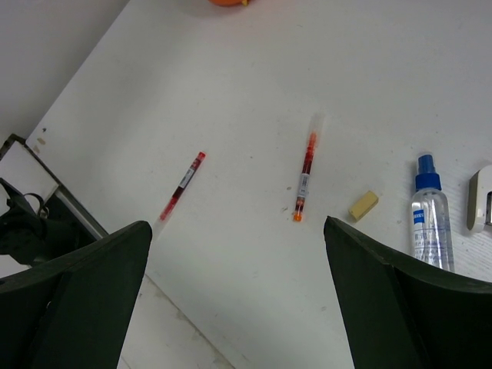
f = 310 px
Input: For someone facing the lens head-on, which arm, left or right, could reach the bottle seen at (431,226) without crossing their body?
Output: left
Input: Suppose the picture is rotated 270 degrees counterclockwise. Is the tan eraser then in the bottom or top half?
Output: bottom
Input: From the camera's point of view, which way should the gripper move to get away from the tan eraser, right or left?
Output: left
